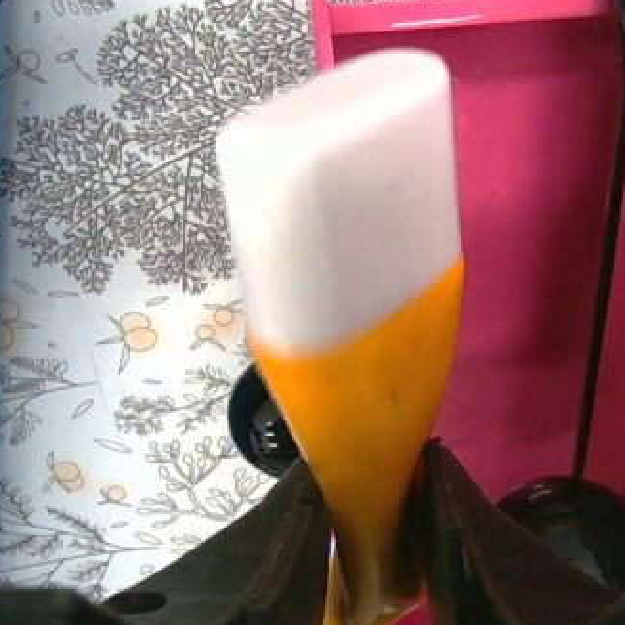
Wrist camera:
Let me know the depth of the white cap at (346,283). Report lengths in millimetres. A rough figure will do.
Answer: 96
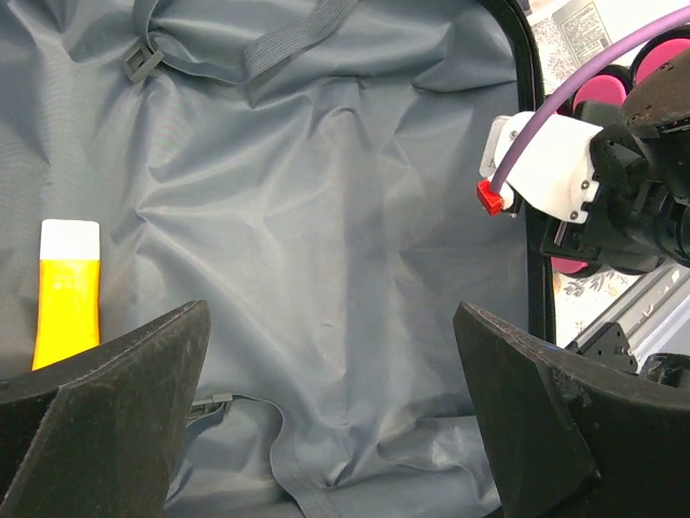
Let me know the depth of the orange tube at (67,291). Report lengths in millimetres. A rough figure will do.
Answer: 280
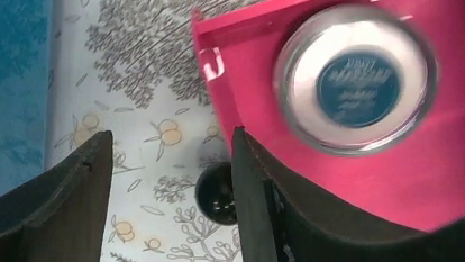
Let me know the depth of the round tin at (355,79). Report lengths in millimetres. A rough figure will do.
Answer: 180
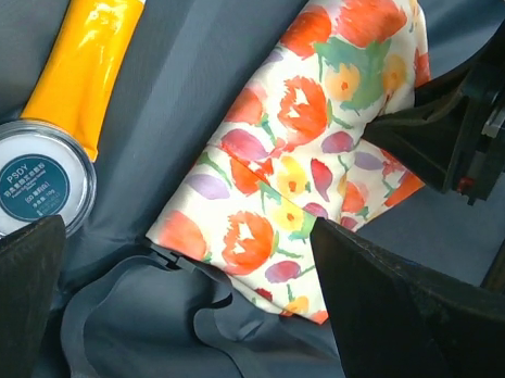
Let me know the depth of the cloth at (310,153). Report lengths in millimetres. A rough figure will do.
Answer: 286
